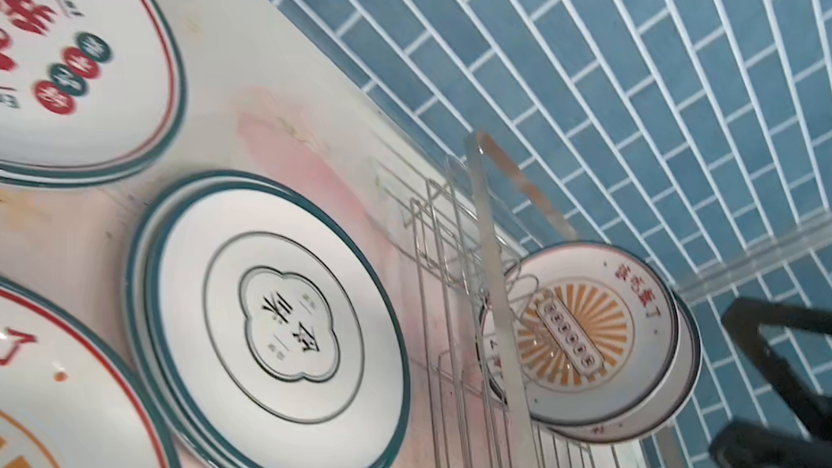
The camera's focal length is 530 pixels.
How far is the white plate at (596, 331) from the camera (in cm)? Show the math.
Physical size ≈ 16.7 cm
Edge pixels: (582, 242), (612, 418)
Size in pixels = √((612 - 582)² + (418 - 242)²) = 179 px
Distance from the camera = focal length × physical size / size in pixels = 530 × 16.7 / 179 = 49.4 cm
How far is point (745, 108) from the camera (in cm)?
68.4
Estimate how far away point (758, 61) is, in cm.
63.1
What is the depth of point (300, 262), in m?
0.356
